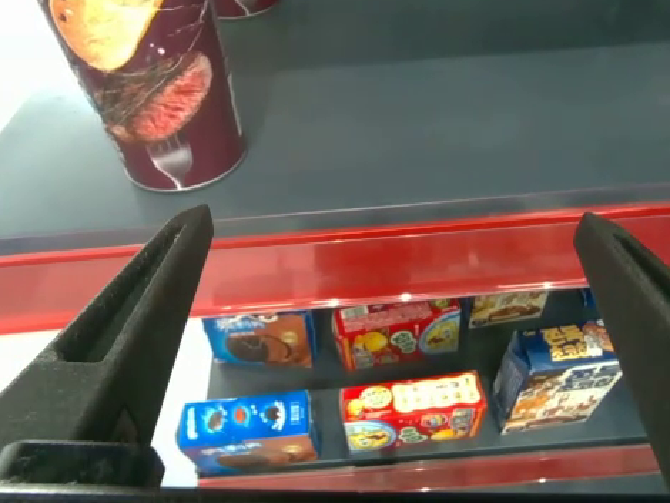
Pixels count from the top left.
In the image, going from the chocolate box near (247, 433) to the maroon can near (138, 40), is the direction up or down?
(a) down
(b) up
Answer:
b
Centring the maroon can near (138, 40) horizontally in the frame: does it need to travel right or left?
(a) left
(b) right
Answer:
b
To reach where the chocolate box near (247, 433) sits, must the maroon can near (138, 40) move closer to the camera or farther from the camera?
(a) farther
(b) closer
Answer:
a
